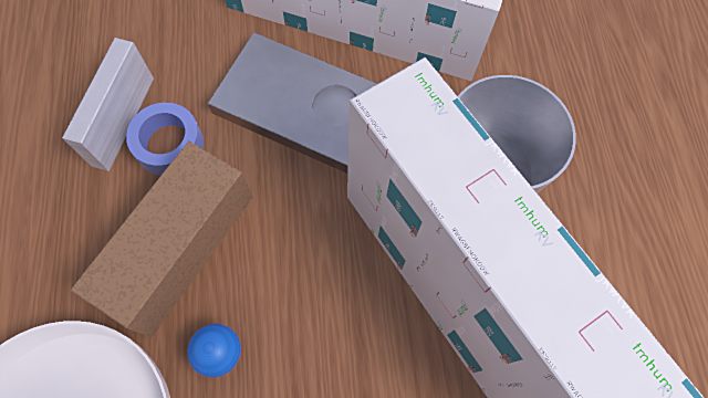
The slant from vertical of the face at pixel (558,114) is 4°.
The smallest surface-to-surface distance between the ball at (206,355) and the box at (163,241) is 2.6 cm.
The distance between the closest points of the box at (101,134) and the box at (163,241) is 5.6 cm.
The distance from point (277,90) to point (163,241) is 14.0 cm.
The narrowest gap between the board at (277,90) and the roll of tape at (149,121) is 1.4 cm.
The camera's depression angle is 70°.
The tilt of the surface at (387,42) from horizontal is 90°.
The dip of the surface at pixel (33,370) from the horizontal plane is 0°.
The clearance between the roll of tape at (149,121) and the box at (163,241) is 0.9 cm.
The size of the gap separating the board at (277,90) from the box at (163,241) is 4.1 cm.
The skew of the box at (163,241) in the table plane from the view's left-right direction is 59°.
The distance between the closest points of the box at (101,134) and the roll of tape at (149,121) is 0.8 cm.
